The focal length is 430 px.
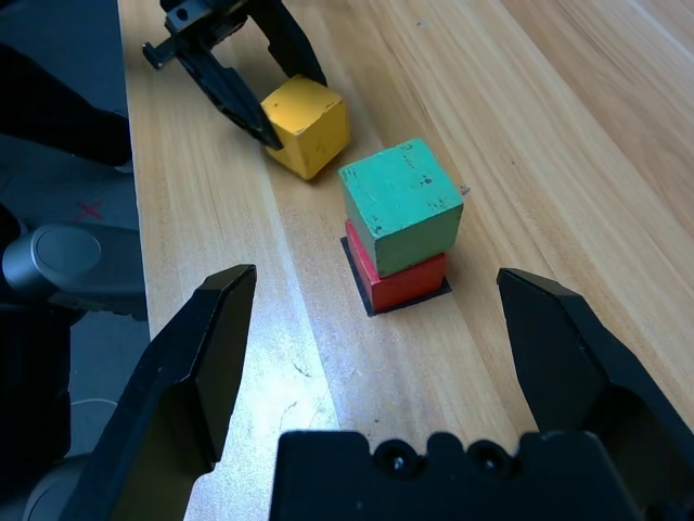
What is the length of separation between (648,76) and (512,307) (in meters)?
0.275

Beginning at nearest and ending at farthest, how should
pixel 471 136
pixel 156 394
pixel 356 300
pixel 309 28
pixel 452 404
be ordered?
pixel 156 394 → pixel 452 404 → pixel 356 300 → pixel 471 136 → pixel 309 28

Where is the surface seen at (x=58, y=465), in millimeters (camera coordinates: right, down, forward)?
(-251, 181, 376)

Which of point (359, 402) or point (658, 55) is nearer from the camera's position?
point (359, 402)

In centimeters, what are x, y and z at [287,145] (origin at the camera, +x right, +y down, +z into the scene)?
(-3.2, -7.0, 26.1)

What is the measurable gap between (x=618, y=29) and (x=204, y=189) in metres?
0.323

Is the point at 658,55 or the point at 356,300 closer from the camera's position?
the point at 356,300

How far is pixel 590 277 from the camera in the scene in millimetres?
233

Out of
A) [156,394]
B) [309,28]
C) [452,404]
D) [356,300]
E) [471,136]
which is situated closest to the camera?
[156,394]

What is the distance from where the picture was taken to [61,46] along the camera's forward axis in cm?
151.3

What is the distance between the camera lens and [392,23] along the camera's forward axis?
347 millimetres

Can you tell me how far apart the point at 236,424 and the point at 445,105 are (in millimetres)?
246

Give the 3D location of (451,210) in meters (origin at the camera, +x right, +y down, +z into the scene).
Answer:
(0.045, -0.021, 0.175)

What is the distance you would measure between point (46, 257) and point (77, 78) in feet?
4.310

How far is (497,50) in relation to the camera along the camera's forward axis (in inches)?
12.60

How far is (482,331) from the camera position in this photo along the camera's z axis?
0.227 meters

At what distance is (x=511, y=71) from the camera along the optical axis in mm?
309

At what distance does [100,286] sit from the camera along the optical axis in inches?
16.69

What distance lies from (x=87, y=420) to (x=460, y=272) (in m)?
1.006

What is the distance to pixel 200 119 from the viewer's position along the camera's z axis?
31.8 centimetres

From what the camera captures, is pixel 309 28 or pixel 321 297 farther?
pixel 309 28

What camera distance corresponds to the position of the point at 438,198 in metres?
0.177

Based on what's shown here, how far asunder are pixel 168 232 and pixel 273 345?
106 millimetres
